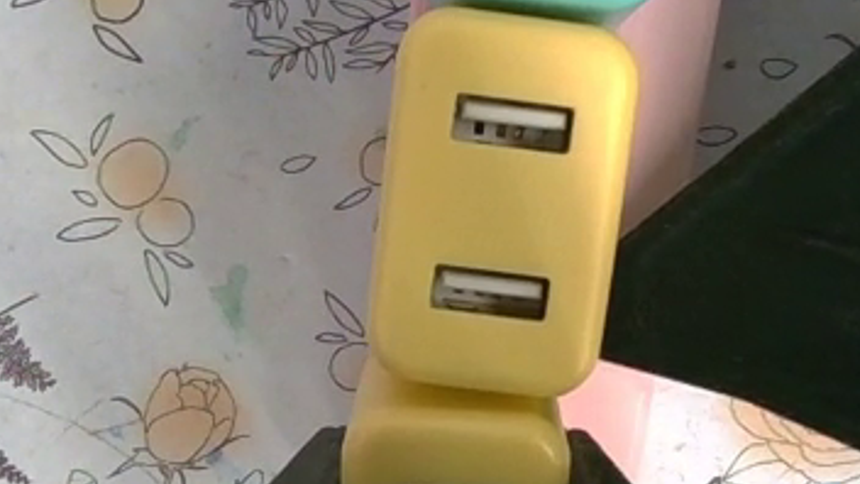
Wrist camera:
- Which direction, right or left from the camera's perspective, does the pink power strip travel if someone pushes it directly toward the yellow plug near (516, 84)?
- Left
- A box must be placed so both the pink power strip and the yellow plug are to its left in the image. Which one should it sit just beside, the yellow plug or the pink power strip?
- The pink power strip
